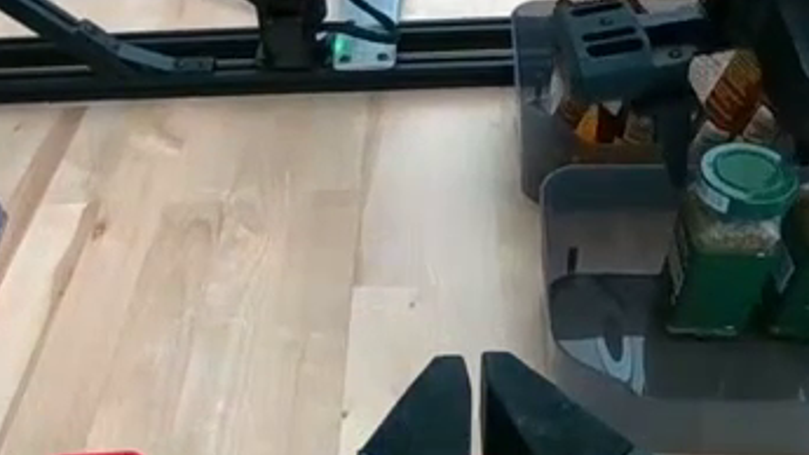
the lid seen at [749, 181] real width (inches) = 1.8
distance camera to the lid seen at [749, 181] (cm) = 36.8
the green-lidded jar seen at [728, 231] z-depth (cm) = 37.5
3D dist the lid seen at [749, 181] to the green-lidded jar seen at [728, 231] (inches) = 1.0
